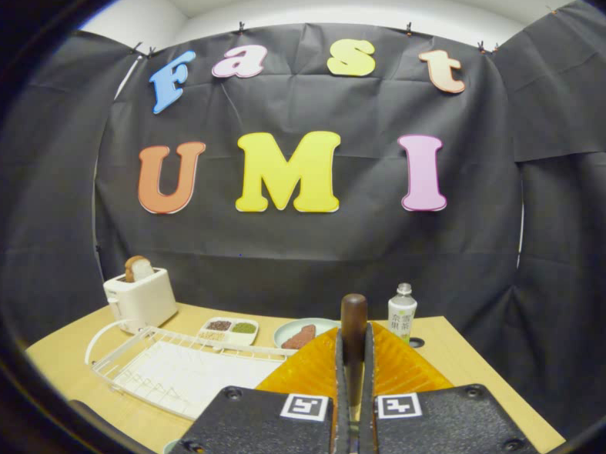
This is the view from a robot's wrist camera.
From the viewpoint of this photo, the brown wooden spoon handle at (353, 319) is 117mm away.
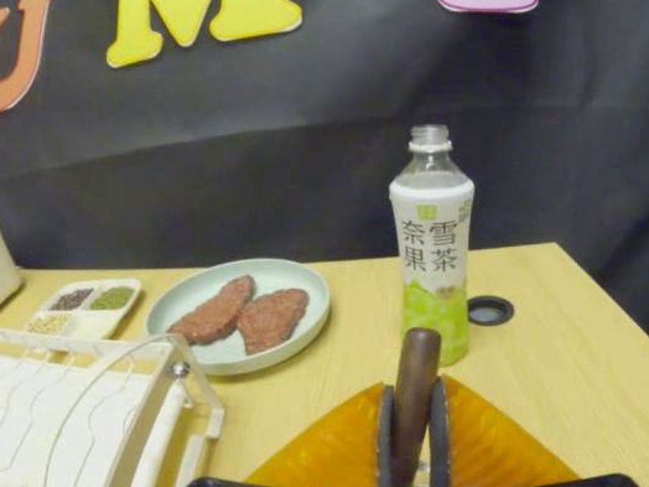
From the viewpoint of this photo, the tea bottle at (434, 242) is 260mm away.
